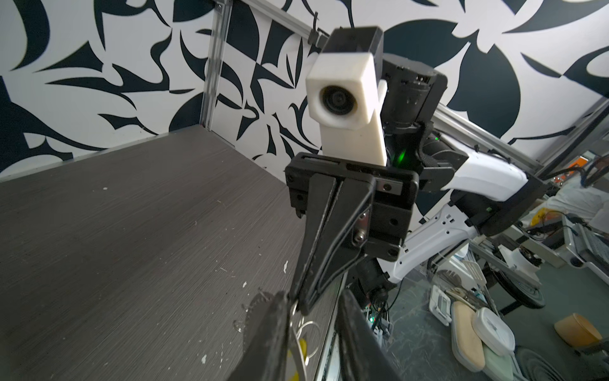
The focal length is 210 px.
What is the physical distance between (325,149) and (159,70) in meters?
0.707

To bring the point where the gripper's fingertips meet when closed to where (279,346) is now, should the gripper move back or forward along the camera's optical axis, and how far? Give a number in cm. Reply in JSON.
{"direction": "back", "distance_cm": 2.6}

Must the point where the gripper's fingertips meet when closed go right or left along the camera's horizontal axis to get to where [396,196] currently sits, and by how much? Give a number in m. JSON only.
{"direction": "right", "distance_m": 0.063}

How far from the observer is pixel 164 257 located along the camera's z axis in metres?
0.444

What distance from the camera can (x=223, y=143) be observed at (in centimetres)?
81.9

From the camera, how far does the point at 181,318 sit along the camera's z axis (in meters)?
0.384

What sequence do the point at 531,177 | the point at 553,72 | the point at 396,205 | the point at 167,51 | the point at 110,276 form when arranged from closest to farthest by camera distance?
the point at 396,205
the point at 531,177
the point at 110,276
the point at 553,72
the point at 167,51

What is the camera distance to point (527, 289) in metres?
1.286

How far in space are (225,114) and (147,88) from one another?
0.888ft

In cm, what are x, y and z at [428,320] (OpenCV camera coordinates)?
(33.2, 37.1, 61.1)

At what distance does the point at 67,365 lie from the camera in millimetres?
296

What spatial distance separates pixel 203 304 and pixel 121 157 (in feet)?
1.478

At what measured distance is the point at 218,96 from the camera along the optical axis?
2.739 feet

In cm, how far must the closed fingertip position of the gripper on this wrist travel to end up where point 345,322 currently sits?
2.4

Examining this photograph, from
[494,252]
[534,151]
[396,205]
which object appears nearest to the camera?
[396,205]

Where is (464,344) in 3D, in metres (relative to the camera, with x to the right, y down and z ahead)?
(0.400, 0.398, 0.559)

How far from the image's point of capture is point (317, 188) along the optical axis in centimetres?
15.0

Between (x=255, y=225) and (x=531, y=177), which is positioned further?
(x=255, y=225)

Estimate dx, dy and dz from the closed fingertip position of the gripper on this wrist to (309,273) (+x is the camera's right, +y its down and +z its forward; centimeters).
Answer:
(-0.1, -0.4, 2.3)

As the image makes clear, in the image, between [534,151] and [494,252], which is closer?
[534,151]

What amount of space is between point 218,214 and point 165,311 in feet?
0.781

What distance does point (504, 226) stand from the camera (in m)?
0.378

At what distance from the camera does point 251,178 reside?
746 mm

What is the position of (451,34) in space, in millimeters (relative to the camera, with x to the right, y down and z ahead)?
(345, -343, 529)

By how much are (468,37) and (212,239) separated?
77.7 cm

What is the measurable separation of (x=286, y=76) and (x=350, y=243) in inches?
26.76

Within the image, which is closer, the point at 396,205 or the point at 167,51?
the point at 396,205
